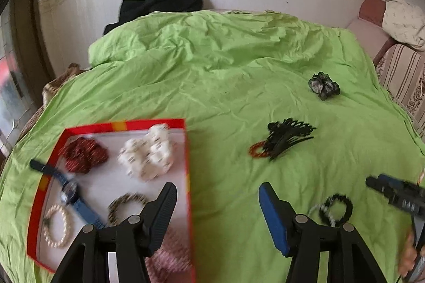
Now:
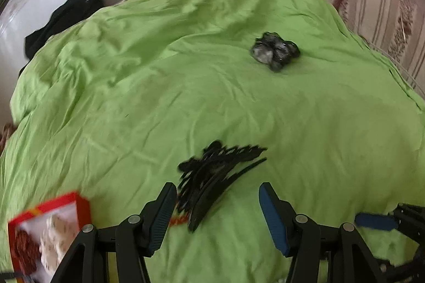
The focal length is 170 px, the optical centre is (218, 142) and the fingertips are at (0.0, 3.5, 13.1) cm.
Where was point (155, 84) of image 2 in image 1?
[245, 81]
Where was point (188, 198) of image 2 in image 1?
[272, 141]
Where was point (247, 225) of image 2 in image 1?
[301, 165]
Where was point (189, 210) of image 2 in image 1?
[269, 150]
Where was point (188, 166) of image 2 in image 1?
[273, 126]
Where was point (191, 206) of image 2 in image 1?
[272, 148]
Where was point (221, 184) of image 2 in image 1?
[288, 144]
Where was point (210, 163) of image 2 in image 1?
[286, 129]
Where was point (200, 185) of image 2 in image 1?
[279, 138]
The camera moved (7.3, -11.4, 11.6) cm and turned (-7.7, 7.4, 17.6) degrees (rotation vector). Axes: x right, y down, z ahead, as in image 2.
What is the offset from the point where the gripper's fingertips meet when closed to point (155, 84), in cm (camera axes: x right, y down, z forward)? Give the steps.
In image 1: (245, 81)
Lens distortion: too large to triangulate
Depth by eye ≈ 27.5 cm
Right of the camera ≈ -11.3 cm
Down from the camera ≈ -10.4 cm
Offset = (right, down, depth) − fingertips = (-11.3, -10.4, 27.5) − (0.0, 3.5, 13.1) = (-11.3, -13.9, 14.4) cm
If I closed now, would that point be between the fingertips? no
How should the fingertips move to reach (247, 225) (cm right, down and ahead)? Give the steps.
In image 1: (301, 165)
Lens distortion: too large to triangulate
Depth by eye ≈ 14.8 cm
Right of the camera ≈ 2.8 cm
Down from the camera ≈ 8.0 cm
Offset = (right, down, depth) − fingertips = (2.8, 8.0, 14.8) − (0.0, 3.5, 13.1) = (2.8, 4.5, 1.7) cm
If I closed now, would that point be between the fingertips? no
